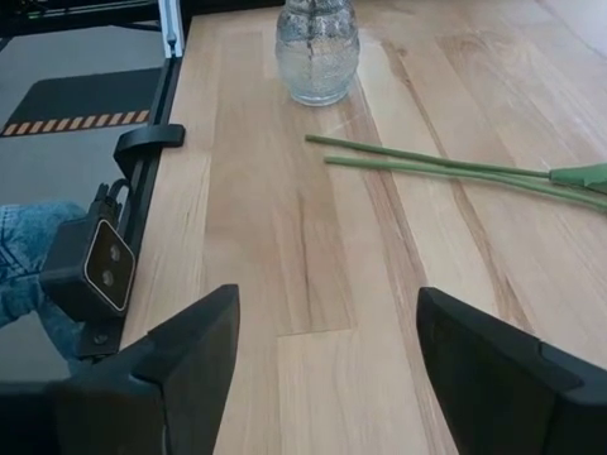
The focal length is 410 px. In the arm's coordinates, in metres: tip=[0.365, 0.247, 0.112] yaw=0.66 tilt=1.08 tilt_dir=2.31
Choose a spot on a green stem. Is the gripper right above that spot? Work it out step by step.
Green stem: at (460, 164)
Spot straight below the gripper: (352, 428)
Offset right in the image ~ 0.099 m
Offset up in the image ~ 0.184 m
Image right, in the arm's axes = (cos(yaw), sin(yaw)) = (cos(0.66), sin(0.66)) = (0.790, 0.613)
Image up, in the arm's axes = (-sin(yaw), cos(yaw)) = (-0.613, 0.790)
Move = offset right * image right + offset up * image up = 0.099 * (0.790, 0.613) + 0.184 * (-0.613, 0.790) = (-0.035, 0.206) m
Goal = tip + move = (0.365, 0.247) + (-0.035, 0.206) = (0.330, 0.453) m
Length of the move = sqrt((-0.035)**2 + 0.206**2) = 0.209 m
Lined up (within 0.02 m)? 0.209 >= 0.02, so no
